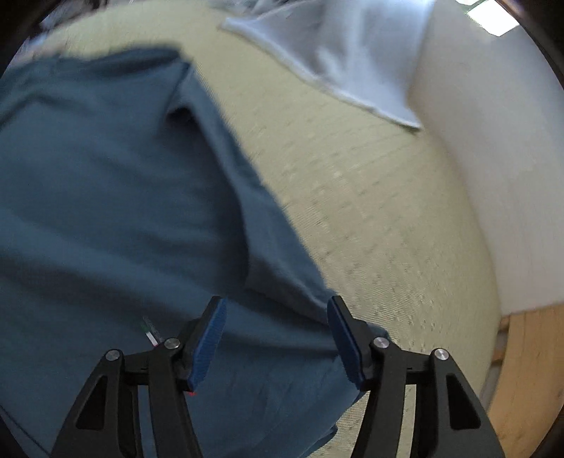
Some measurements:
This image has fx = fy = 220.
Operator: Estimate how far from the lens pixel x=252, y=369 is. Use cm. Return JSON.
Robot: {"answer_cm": 14.6}
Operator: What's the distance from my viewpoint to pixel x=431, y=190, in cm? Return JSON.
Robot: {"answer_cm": 37.1}
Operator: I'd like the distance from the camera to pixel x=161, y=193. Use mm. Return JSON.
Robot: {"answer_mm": 148}
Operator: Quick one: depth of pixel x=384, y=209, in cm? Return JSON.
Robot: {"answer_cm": 26.8}
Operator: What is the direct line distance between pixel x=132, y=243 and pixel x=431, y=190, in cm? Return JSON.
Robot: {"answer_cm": 51.1}
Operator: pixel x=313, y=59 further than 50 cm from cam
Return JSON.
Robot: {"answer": false}
